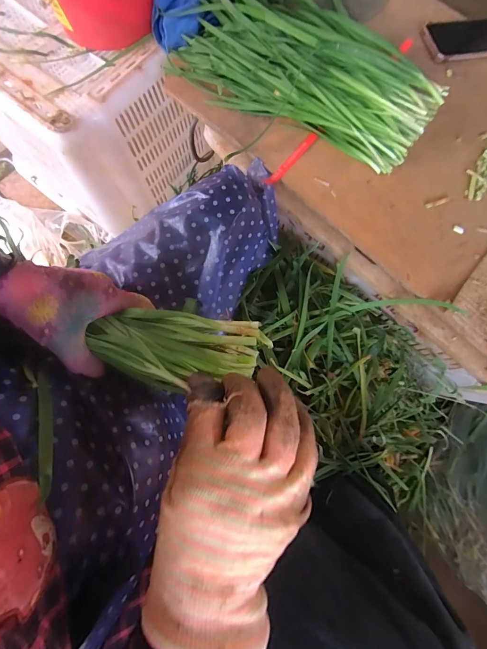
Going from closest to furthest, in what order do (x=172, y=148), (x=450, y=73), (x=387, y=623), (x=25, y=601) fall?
(x=25, y=601)
(x=387, y=623)
(x=450, y=73)
(x=172, y=148)

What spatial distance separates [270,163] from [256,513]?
400mm

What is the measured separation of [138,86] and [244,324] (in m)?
0.464

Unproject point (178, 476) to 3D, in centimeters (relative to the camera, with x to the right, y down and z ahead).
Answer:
(-3.7, 8.2, 19.5)

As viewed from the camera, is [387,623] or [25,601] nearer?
[25,601]

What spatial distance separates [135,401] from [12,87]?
0.533 m

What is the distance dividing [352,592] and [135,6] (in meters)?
0.772

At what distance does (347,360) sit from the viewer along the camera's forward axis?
1.536 ft

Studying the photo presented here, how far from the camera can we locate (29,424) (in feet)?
0.860

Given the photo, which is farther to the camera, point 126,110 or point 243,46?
point 126,110

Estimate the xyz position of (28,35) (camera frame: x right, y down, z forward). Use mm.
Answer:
(-372, -500, 481)

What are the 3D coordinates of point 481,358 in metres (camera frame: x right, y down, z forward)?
(0.284, 0.034, 0.411)

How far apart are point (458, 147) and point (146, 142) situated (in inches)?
19.93

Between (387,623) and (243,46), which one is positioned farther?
(243,46)

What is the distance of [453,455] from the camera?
2.114 feet

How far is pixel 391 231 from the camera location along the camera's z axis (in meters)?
0.407

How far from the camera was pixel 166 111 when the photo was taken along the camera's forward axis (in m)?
0.544

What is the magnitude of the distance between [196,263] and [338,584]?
1.077ft

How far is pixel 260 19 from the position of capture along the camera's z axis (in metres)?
0.405

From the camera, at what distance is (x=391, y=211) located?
1.357 feet

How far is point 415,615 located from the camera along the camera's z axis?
12.28 inches

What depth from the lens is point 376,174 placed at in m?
0.424

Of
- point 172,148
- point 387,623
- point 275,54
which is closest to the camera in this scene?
point 387,623
